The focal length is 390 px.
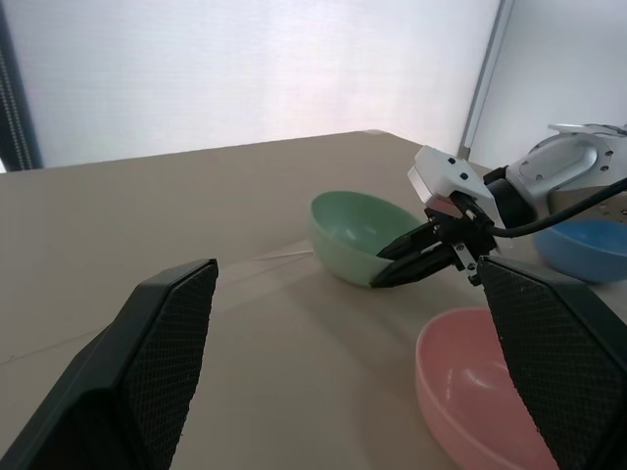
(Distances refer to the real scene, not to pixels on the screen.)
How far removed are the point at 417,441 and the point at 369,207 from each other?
0.875ft

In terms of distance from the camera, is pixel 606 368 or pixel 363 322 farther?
pixel 363 322

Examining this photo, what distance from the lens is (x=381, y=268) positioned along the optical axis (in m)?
0.355

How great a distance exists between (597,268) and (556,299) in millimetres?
428

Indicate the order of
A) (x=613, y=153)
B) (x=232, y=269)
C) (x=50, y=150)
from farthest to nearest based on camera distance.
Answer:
(x=50, y=150)
(x=232, y=269)
(x=613, y=153)

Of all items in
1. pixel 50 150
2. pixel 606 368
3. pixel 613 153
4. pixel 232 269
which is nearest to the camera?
pixel 606 368

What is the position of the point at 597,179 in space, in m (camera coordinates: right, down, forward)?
(0.207, -0.042, 0.277)

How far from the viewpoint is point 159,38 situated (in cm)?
76.1

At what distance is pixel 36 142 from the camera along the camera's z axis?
72.3 centimetres

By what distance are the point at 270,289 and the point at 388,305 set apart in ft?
0.358

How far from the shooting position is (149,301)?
0.071m

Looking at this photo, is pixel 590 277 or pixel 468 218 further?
pixel 590 277

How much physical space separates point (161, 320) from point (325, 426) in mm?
207

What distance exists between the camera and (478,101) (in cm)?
129.6

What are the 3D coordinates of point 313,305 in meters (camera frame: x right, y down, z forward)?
(0.000, 0.061, 0.346)

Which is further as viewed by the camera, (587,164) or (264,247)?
(264,247)

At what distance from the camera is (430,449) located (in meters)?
0.234

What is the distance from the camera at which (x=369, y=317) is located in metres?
0.336

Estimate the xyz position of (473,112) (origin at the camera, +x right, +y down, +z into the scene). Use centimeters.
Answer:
(55.2, -42.9, 131.8)

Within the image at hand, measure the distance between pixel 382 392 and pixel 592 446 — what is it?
0.218 m

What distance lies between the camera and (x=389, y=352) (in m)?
0.300

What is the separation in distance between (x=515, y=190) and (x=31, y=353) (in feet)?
1.258

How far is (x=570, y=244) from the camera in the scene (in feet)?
1.321
